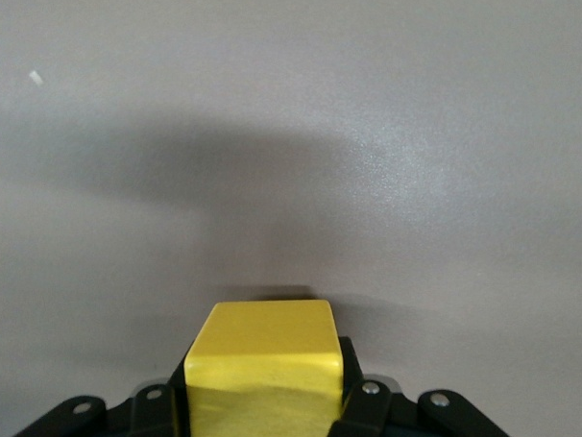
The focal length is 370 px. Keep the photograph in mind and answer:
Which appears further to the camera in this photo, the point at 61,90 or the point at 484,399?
the point at 484,399

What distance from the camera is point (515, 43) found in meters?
0.16

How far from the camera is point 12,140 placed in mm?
169

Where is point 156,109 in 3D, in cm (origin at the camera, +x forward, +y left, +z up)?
(16.7, 6.0, 4.9)

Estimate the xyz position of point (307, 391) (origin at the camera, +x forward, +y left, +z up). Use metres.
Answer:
(0.118, -0.005, -0.055)

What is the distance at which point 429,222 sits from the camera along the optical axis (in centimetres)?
17.3

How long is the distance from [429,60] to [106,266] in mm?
176

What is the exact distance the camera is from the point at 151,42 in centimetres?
16.2

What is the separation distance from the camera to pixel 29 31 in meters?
0.16

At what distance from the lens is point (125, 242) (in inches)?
6.93

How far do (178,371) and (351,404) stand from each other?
62 mm

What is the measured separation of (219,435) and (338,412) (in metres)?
0.04

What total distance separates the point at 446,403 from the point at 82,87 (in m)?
0.19

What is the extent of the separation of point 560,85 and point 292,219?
0.438 feet

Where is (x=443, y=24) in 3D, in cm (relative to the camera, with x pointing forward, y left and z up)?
(15.9, -6.6, 8.4)

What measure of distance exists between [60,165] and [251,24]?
0.11 metres

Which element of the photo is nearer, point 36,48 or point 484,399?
point 36,48

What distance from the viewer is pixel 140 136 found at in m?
0.17

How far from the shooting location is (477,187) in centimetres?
17.0

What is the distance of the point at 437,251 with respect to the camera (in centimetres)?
17.5
